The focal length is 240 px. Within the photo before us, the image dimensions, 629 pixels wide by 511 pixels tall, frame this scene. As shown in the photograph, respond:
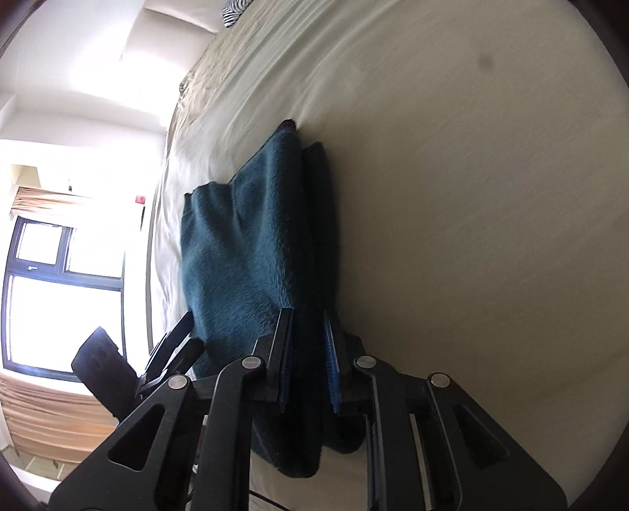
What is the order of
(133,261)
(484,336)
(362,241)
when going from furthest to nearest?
(133,261) > (362,241) > (484,336)

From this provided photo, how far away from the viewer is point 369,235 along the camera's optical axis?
0.149 metres

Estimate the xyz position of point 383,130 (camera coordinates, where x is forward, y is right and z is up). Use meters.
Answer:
(0.145, 0.051, 0.085)

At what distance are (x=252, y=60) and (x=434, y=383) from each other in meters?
0.555

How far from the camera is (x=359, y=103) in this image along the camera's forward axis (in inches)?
6.35

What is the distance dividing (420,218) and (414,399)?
95mm

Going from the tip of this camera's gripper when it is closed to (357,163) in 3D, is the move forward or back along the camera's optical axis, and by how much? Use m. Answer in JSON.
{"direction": "forward", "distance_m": 0.031}

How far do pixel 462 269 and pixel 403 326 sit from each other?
0.151 ft

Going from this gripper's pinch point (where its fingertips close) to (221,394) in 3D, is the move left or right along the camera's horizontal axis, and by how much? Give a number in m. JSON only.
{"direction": "left", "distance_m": 0.027}

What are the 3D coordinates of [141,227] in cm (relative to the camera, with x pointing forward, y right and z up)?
(215.6, -179.3, 28.6)

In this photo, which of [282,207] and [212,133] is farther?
[212,133]

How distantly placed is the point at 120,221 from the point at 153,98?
4.376ft

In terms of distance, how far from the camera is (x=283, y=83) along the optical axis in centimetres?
24.8

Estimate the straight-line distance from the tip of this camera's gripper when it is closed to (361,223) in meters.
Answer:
0.070

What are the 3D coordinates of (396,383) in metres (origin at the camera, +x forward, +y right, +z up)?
(0.067, 0.028, -0.042)

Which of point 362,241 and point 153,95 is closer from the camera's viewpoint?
point 362,241

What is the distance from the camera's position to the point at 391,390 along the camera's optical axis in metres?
0.064

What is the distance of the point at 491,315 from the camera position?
8.8 centimetres

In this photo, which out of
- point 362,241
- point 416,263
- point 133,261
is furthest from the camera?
point 133,261

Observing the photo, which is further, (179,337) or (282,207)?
(179,337)

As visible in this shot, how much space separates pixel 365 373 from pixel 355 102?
0.186 metres

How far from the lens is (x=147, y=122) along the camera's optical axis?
5.308 ft

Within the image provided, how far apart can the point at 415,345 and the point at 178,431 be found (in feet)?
0.388

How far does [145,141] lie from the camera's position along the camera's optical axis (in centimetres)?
162.4

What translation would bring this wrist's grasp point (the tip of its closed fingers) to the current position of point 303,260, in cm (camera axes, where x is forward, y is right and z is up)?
(1.2, -0.4, 3.3)

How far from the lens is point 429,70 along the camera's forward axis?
11.4cm

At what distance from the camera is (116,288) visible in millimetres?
2057
